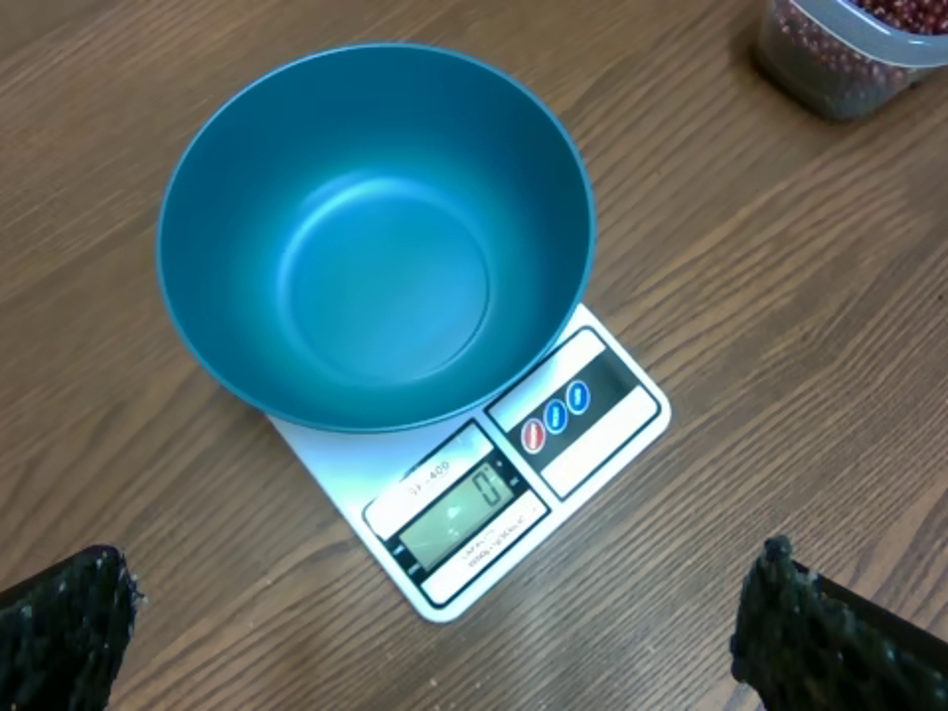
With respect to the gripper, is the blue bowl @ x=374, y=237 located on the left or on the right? Left
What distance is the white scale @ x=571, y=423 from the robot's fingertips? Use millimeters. 214 mm
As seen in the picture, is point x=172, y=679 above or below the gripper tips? Below
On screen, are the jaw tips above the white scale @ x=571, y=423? No
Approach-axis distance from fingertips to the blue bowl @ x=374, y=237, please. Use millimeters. 233 mm
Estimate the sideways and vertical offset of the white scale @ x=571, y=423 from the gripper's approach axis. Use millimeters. Right 59 mm and down 88 mm
